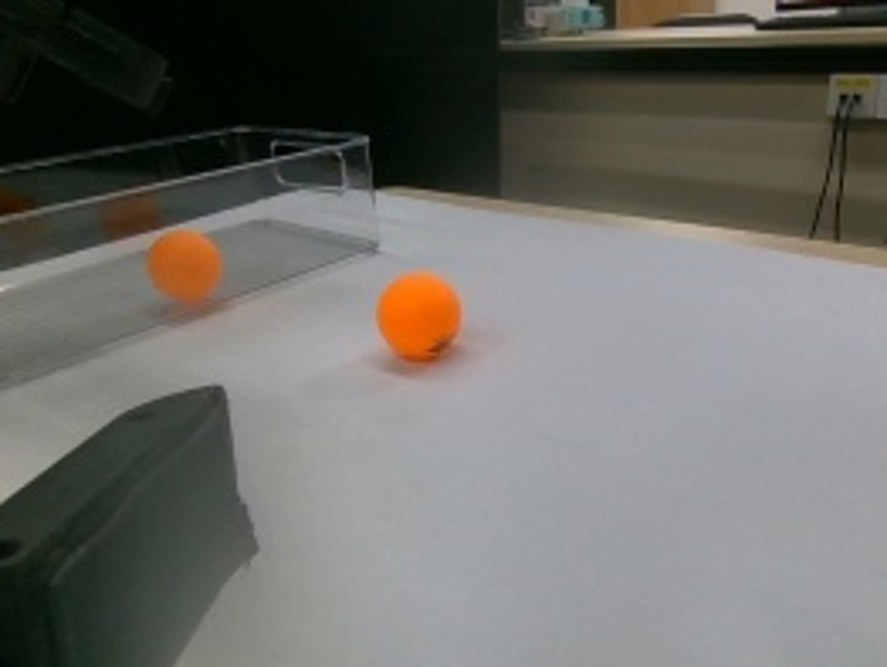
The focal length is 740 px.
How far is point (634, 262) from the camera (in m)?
0.460
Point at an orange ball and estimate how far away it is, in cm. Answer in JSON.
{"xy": [418, 306], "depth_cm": 33.4}
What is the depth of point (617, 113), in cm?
172.4
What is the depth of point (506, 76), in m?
1.877
